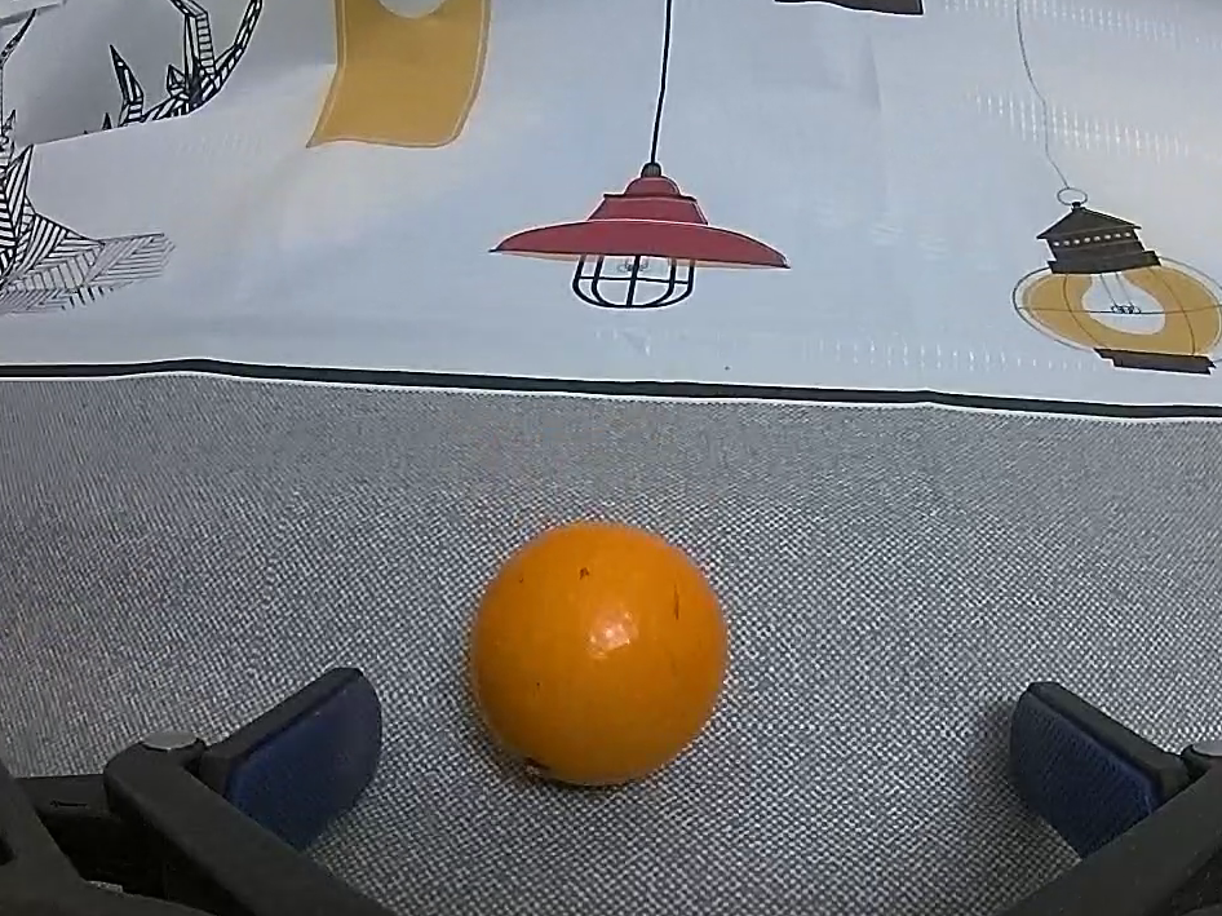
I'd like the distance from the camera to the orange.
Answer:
12.7 cm
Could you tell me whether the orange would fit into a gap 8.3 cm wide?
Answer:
yes
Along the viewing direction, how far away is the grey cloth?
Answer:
17.8 cm
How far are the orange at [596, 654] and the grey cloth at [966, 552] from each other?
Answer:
8.2 cm
